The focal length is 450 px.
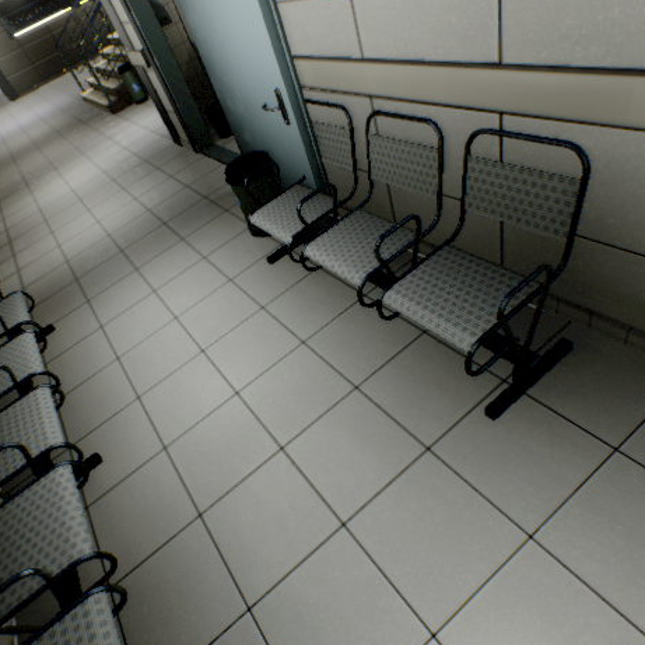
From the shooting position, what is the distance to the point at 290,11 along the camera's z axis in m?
2.57

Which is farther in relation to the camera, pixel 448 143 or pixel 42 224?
pixel 42 224

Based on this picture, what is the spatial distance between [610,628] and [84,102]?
40.2ft

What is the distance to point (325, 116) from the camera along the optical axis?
9.61 ft

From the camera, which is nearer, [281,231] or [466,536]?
[466,536]

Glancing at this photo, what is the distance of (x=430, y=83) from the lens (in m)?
2.05

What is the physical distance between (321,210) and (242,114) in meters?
1.32

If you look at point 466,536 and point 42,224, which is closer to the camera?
point 466,536

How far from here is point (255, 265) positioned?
11.3 feet

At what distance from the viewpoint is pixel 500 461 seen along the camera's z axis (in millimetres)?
1931

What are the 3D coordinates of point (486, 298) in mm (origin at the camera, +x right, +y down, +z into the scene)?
(677, -98, 1945)

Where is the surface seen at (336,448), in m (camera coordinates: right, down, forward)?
(0.06, 0.61, 2.16)

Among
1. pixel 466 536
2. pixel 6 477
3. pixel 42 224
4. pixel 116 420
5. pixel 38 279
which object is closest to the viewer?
pixel 466 536

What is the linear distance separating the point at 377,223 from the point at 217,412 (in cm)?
140

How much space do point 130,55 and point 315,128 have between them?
371 cm

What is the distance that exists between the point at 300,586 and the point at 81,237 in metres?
4.45

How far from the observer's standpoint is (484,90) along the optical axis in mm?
1864

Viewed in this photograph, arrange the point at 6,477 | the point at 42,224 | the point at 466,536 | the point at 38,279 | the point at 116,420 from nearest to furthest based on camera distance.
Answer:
the point at 466,536 < the point at 6,477 < the point at 116,420 < the point at 38,279 < the point at 42,224

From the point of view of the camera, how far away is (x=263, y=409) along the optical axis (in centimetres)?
244

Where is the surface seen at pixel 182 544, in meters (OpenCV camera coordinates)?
(-0.66, 1.03, 2.02)

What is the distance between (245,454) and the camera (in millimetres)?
2273

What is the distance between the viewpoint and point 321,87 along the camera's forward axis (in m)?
2.68

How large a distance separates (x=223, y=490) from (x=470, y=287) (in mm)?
1505
